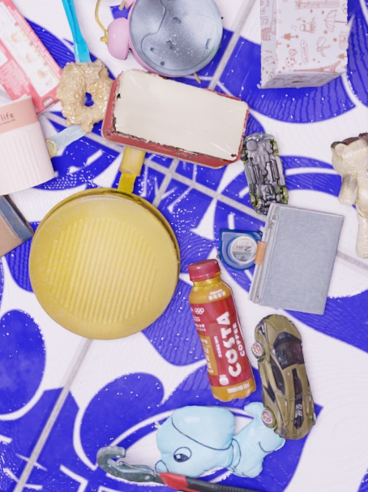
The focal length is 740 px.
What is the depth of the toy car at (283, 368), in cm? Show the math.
Edge pixels: (272, 314), (294, 439)
True size ~ 16.1 cm
Size in pixels = sqrt((294 - 272)**2 + (439 - 314)**2) = 127 px
Depth = focal length * true size / size in pixels = 740 * 16.1 / 127 = 93.8 cm
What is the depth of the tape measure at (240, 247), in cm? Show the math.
Edge pixels: (219, 239), (261, 239)
True size ~ 5.4 cm
Size in pixels = 261 - 219 = 42 px
Depth = focal length * true size / size in pixels = 740 * 5.4 / 42 = 95.1 cm
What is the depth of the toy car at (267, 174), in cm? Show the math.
Edge pixels: (249, 134), (265, 215)
True size ~ 10.4 cm
Size in pixels = sqrt((265 - 249)**2 + (215 - 134)**2) = 83 px
Depth = focal length * true size / size in pixels = 740 * 10.4 / 83 = 92.7 cm
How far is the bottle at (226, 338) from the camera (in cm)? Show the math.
Edge pixels: (200, 260), (237, 399)
True size ~ 18.2 cm
Size in pixels = sqrt((237 - 200)**2 + (399 - 260)**2) = 144 px
Depth = focal length * true size / size in pixels = 740 * 18.2 / 144 = 93.5 cm
